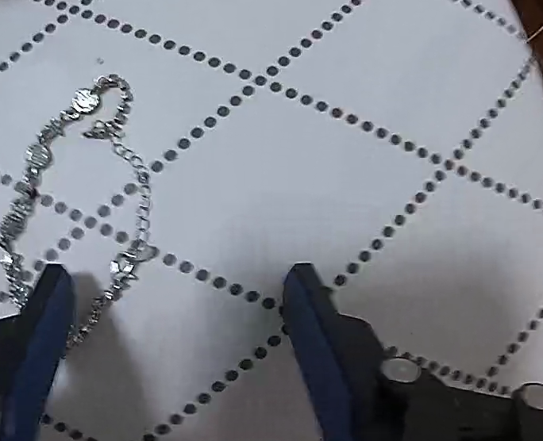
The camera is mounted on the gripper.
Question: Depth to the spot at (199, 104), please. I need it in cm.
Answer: Looking through the camera, the spot at (199, 104) is about 13.6 cm away.

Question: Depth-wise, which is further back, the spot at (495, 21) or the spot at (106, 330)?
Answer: Out of the spot at (495, 21) and the spot at (106, 330), the one further from the camera is the spot at (495, 21).

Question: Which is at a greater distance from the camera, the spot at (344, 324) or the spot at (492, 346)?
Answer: For the spot at (344, 324) versus the spot at (492, 346), the deeper object is the spot at (492, 346).

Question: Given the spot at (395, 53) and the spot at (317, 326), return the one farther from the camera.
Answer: Between the spot at (317, 326) and the spot at (395, 53), the one that lies farther from the camera is the spot at (395, 53).

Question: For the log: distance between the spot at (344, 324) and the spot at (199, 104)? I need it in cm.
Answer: The straight-line distance between the spot at (344, 324) and the spot at (199, 104) is 7.5 cm.

